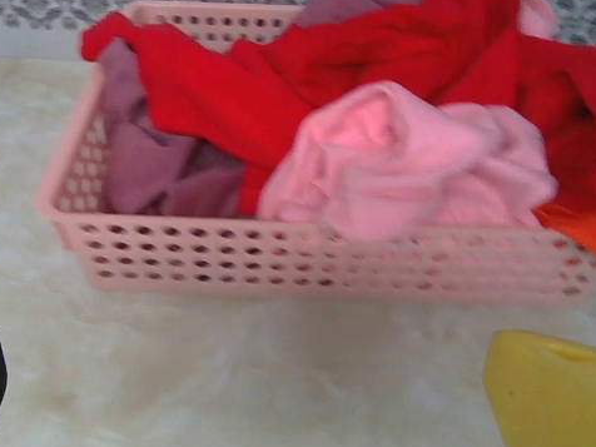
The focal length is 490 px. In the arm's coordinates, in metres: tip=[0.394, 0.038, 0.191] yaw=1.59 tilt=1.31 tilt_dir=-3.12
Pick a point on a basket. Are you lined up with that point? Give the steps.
Basket: pixel (218, 257)
Going straight down, the gripper lands: below the image
Gap right in the image ≈ -0.012 m
Gap up in the image ≈ 0.131 m
Image right, in the arm's axes = (cos(yaw), sin(yaw)) = (cos(1.59), sin(1.59)) = (-0.019, 1.000)
Image up, in the arm's axes = (-sin(yaw), cos(yaw)) = (-1.000, -0.019)
Move = gap right · image right + gap up · image up = -0.012 · (-0.019, 1.000) + 0.131 · (-1.000, -0.019) = (-0.131, -0.014) m
Target = tip + move = (0.394, 0.038) + (-0.131, -0.014) = (0.263, 0.024) m
Length of the move = √((-0.131)² + (-0.014)²) = 0.132 m
Lined up (within 0.02 m)? 0.132 ≥ 0.02, so no
